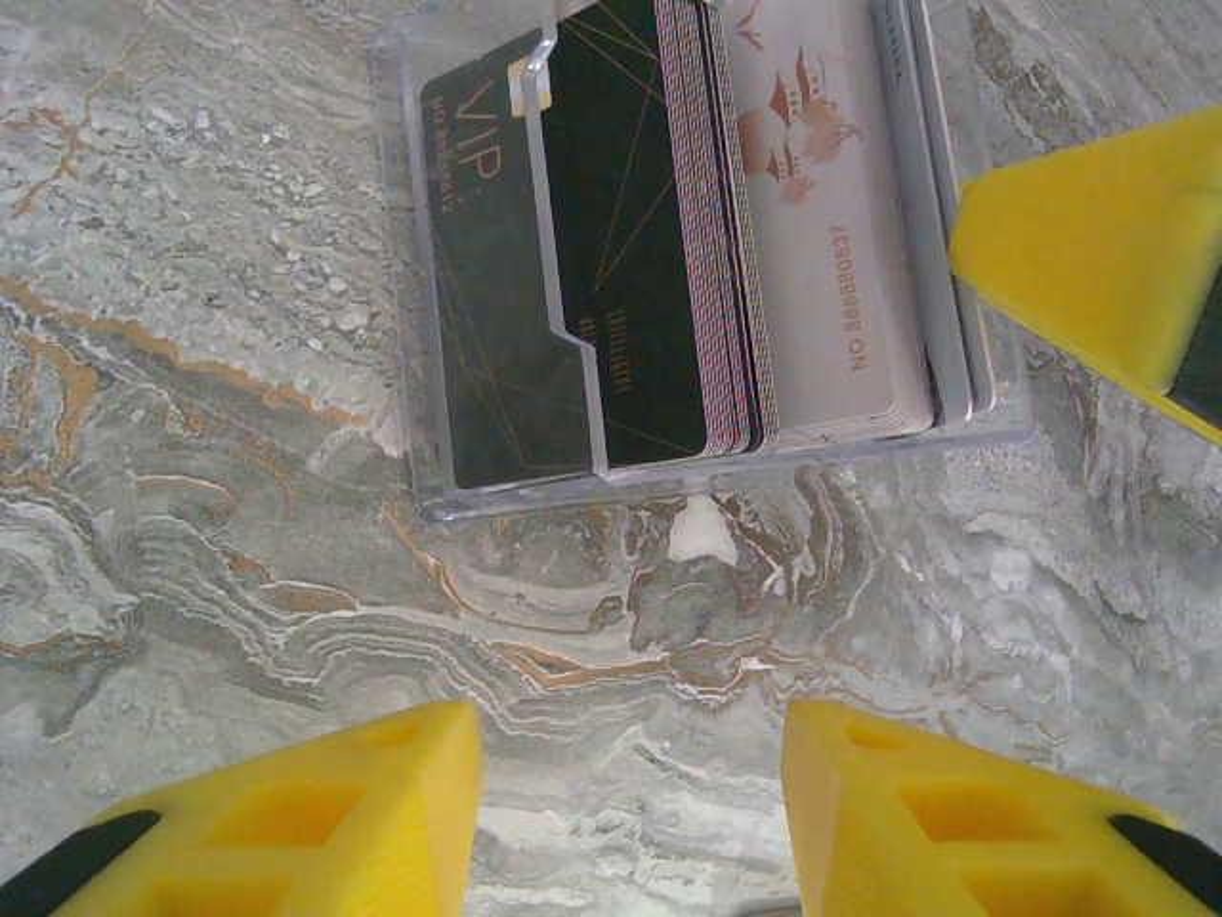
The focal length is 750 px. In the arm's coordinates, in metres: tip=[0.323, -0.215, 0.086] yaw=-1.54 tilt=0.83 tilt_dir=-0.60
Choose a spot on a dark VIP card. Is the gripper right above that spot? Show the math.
Dark VIP card: at (631, 249)
Spot straight below the gripper: (442, 689)
Offset right in the picture ≈ 0.011 m
Offset up in the picture ≈ 0.076 m
Picture right, in the arm's axes = (cos(yaw), sin(yaw)) = (cos(-1.54), sin(-1.54)) = (0.031, -1.000)
Picture up, in the arm's axes = (-sin(yaw), cos(yaw)) = (1.000, 0.031)
Move = offset right × picture right + offset up × picture up = 0.011 × (0.031, -1.000) + 0.076 × (1.000, 0.031) = (0.076, -0.009) m
Target = tip + move = (0.323, -0.215) + (0.076, -0.009) = (0.399, -0.224) m
Length of the move = √(0.076² + (-0.009)²) = 0.077 m
Lined up (within 0.02 m)? 0.077 ≥ 0.02, so no
